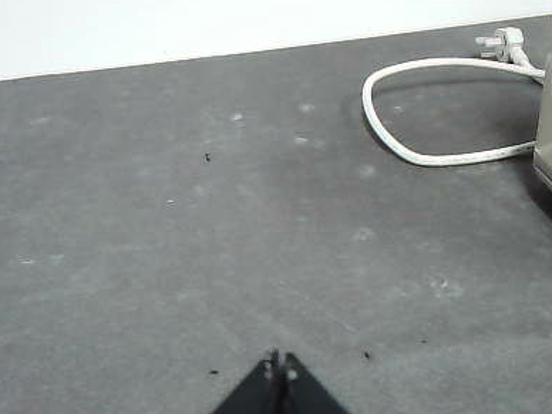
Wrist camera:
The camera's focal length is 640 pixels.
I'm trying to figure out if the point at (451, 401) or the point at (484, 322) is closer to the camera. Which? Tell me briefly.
The point at (451, 401) sits closer.

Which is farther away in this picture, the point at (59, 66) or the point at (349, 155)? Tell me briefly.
The more distant is the point at (59, 66).

